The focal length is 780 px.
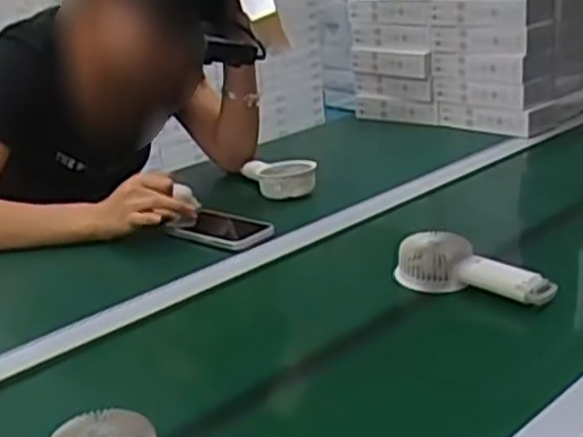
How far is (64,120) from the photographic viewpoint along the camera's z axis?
1.21 m

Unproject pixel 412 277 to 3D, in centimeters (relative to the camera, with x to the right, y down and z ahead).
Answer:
(13.5, 6.6, 87.1)

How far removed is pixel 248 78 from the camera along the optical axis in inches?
46.61

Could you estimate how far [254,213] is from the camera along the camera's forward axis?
1102 mm

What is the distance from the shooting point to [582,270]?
1.65 m

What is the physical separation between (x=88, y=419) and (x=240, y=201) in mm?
591

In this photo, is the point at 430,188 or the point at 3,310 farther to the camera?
the point at 430,188

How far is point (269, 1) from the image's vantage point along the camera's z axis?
1.01 meters

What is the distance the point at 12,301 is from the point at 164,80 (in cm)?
43.4

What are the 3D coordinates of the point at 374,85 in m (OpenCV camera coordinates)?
(0.171, -0.271, 1.601)

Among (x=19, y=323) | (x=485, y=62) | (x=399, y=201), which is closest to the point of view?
(x=19, y=323)

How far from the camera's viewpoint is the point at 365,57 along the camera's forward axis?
1608 mm

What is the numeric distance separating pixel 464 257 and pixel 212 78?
1.812 feet

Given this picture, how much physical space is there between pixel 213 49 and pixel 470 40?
587 millimetres

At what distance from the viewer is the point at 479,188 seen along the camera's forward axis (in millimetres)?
1286

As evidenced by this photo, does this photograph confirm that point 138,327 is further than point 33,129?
No

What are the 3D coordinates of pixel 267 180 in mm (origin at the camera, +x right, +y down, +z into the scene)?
(-36, -57, 1171)

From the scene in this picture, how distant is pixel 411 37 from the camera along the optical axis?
61.32 inches

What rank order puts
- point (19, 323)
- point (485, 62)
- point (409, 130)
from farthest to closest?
point (409, 130) > point (485, 62) > point (19, 323)

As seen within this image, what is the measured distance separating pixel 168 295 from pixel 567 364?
90.2 cm

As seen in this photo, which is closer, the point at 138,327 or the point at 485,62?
the point at 138,327

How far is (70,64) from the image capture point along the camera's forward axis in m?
1.15

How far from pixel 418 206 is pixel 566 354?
0.50 m
